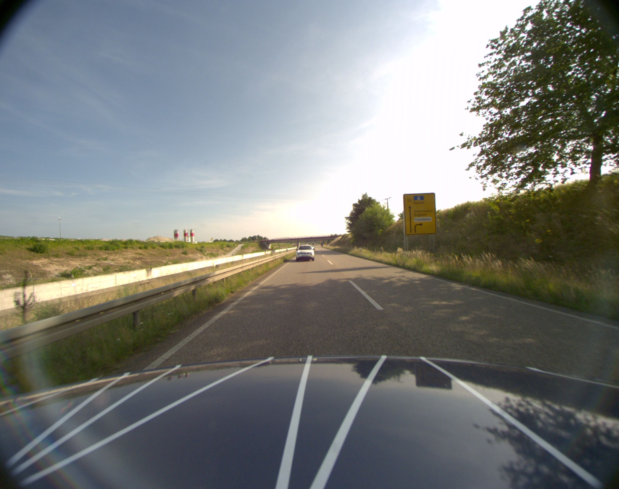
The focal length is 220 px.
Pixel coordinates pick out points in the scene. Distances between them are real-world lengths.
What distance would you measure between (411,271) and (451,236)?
7115 mm

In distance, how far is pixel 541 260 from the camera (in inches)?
358

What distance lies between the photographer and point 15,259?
34.3 meters

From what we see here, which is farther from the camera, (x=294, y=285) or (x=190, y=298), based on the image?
(x=294, y=285)

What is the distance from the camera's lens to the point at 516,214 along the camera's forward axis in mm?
13158

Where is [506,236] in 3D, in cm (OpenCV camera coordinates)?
(1120, -46, 1240)

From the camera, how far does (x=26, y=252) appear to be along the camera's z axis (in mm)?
37278

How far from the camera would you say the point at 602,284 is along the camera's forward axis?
246 inches

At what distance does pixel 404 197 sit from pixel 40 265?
54.3 metres

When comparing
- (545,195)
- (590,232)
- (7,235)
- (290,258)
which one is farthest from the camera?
(7,235)

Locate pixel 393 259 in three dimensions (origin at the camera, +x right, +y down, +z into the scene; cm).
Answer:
(616, 109, 1598)

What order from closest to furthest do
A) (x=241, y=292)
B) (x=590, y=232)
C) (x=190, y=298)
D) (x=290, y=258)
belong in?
(x=190, y=298)
(x=241, y=292)
(x=590, y=232)
(x=290, y=258)

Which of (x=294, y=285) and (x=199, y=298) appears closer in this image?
(x=199, y=298)

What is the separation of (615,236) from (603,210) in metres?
2.69

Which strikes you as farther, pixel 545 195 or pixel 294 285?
pixel 545 195

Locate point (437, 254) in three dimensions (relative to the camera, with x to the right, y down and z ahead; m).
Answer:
(9.05, 0.73, 15.42)

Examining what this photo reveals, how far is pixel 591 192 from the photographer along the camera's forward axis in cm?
1057

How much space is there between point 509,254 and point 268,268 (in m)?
13.1

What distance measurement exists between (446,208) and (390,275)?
53.6 feet

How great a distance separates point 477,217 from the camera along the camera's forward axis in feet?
56.0

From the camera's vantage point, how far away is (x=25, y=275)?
105 feet

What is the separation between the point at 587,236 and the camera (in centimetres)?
866

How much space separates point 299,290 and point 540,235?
39.2ft
